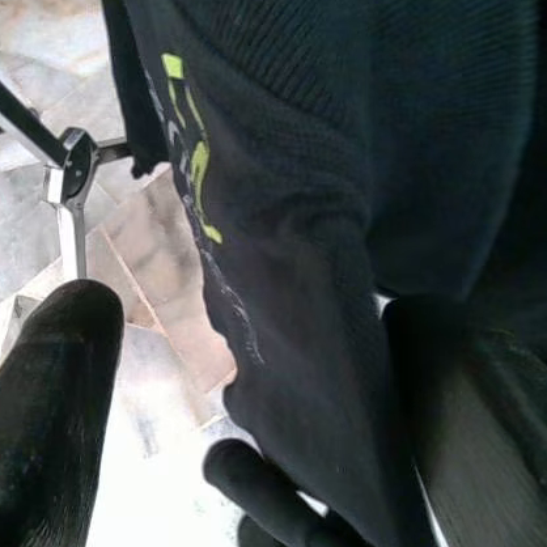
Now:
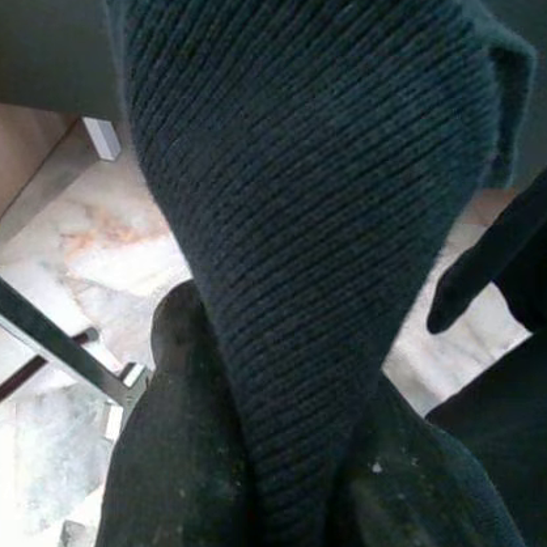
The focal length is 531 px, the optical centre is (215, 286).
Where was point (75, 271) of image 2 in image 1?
[9, 45]
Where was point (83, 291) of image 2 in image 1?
[19, 68]
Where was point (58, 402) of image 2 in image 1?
[0, 186]
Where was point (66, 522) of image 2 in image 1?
[17, 297]
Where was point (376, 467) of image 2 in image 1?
on the gripper
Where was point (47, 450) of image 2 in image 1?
out of view
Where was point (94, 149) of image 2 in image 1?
out of view
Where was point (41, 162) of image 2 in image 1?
out of view
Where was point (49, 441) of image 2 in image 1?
out of view
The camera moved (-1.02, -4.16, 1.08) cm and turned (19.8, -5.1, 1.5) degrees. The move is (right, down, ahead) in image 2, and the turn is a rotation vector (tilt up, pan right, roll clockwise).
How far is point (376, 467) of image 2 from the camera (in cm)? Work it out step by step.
Same point in image 1: it moves with the camera, so can't triangulate
Estimated depth ≈ 5.5 cm
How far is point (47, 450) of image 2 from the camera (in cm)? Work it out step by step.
Same point in image 1: out of view, so can't triangulate
Estimated depth ≈ 81.8 cm
